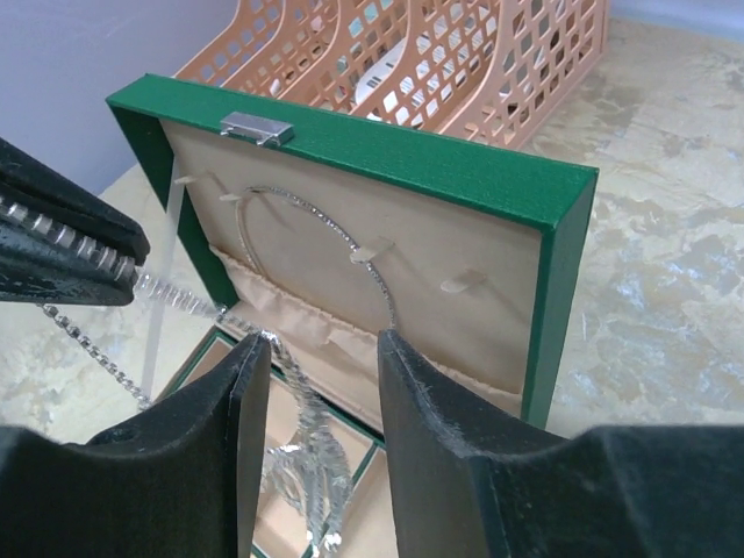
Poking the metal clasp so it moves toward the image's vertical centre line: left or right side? Left
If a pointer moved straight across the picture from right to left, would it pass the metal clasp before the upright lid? No
